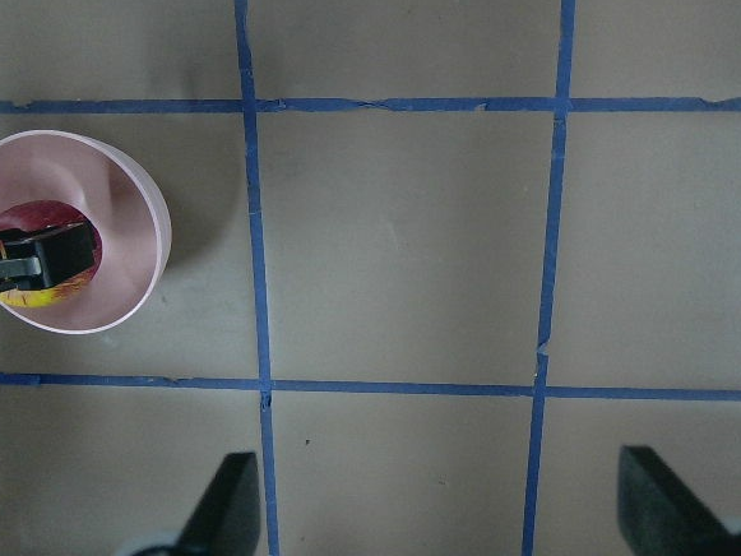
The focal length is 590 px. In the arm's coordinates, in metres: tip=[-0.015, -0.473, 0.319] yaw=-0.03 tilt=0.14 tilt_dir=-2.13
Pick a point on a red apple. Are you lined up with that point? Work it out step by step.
Red apple: at (37, 214)
Spot straight below the gripper: (433, 239)
Offset right in the image ≈ -0.275 m
Offset up in the image ≈ 0.032 m
Image right, in the arm's axes = (cos(yaw), sin(yaw)) = (cos(-0.03), sin(-0.03)) = (1.000, -0.030)
Image up, in the arm's axes = (-sin(yaw), cos(yaw)) = (0.030, 1.000)
Move = offset right · image right + offset up · image up = -0.275 · (1.000, -0.030) + 0.032 · (0.030, 1.000) = (-0.274, 0.040) m
Goal = tip + move = (-0.015, -0.473) + (-0.274, 0.040) = (-0.289, -0.433) m
Distance to move = √((-0.274)² + 0.040²) = 0.277 m
Lined up (within 0.02 m)? 0.277 ≥ 0.02, so no
